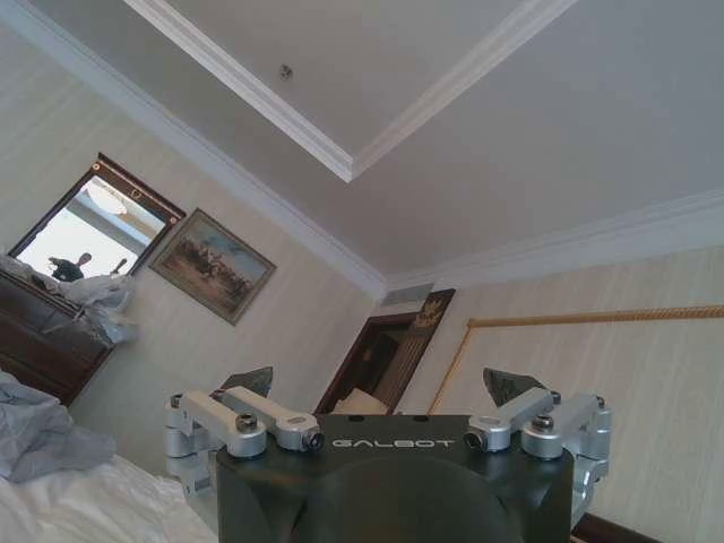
Relative to the spot at [441, 353], the spot at [248, 283] is further back by 0.93 m.
From the look of it, the spot at [197, 354] is 3.41 m from the camera.
From the look of it, the spot at [438, 89] is 2.12 m from the camera.
